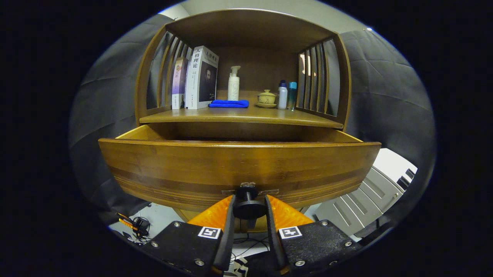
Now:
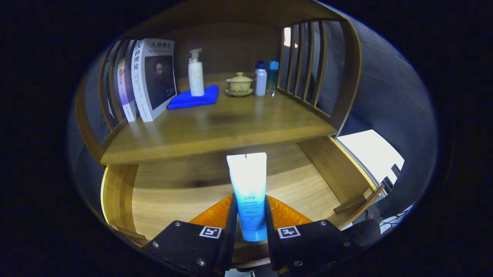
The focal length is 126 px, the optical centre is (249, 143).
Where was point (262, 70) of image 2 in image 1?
[283, 88]
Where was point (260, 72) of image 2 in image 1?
[282, 89]
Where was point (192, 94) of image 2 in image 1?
[229, 100]
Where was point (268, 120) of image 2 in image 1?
[285, 115]
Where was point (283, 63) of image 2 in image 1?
[300, 85]
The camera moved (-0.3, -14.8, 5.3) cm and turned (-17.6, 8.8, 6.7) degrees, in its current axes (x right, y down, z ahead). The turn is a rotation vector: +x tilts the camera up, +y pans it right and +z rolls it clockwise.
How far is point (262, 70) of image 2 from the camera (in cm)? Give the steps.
Match in image 1: (283, 88)
Lens distortion: too large to triangulate
Estimated depth: about 31.8 cm
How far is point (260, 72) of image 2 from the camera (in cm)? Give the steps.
Match in image 1: (282, 89)
Lens distortion: too large to triangulate
Estimated depth: about 32.0 cm
